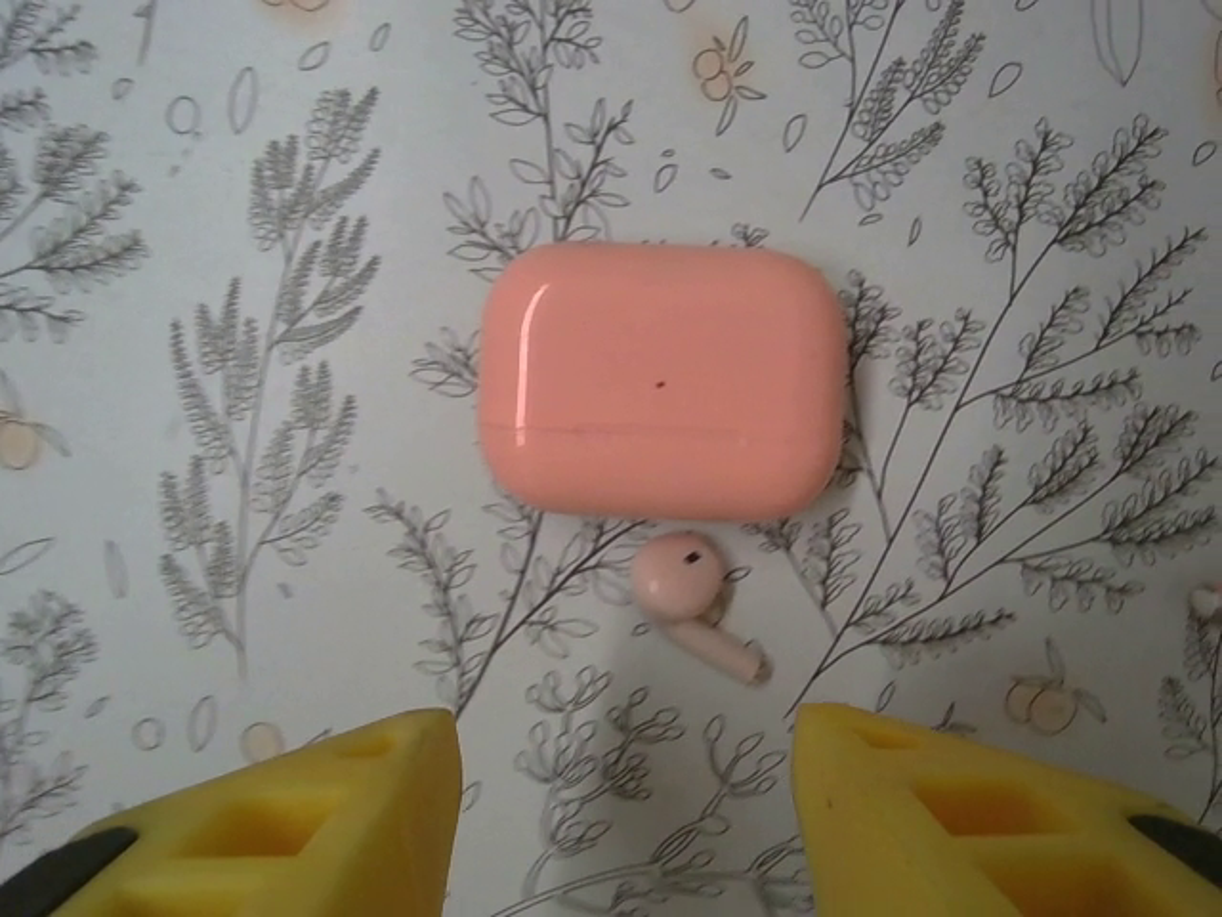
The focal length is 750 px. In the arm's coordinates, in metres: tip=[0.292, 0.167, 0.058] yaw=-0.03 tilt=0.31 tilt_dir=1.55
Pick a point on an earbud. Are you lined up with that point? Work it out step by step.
Earbud: pixel (676, 568)
Spot straight below the gripper: (623, 616)
Gap right in the picture ≈ 0.010 m
Gap up in the picture ≈ 0.011 m
Picture right, in the arm's axes = (cos(yaw), sin(yaw)) = (cos(-0.03), sin(-0.03)) = (1.000, -0.030)
Picture up, in the arm's axes = (-sin(yaw), cos(yaw)) = (0.030, 1.000)
Move = gap right * picture right + gap up * picture up = 0.010 * (1.000, -0.030) + 0.011 * (0.030, 1.000) = (0.010, 0.011) m
New position = tip + move = (0.292, 0.167) + (0.010, 0.011) = (0.302, 0.178) m
Distance to move = sqrt(0.010^2 + 0.011^2) = 0.015 m
Lined up (within 0.02 m)? 0.015 < 0.02, so yes
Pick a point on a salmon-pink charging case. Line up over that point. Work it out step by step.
Salmon-pink charging case: pixel (663, 381)
Spot straight below the gripper: (623, 616)
Gap right in the picture ≈ 0.007 m
Gap up in the picture ≈ 0.044 m
Picture right, in the arm's axes = (cos(yaw), sin(yaw)) = (cos(-0.03), sin(-0.03)) = (1.000, -0.030)
Picture up, in the arm's axes = (-sin(yaw), cos(yaw)) = (0.030, 1.000)
Move = gap right * picture right + gap up * picture up = 0.007 * (1.000, -0.030) + 0.044 * (0.030, 1.000) = (0.008, 0.044) m
New position = tip + move = (0.292, 0.167) + (0.008, 0.044) = (0.300, 0.211) m
Distance to move = sqrt(0.008^2 + 0.044^2) = 0.045 m
Lined up to begin with (within 0.02 m)? 0.045 >= 0.02, so no
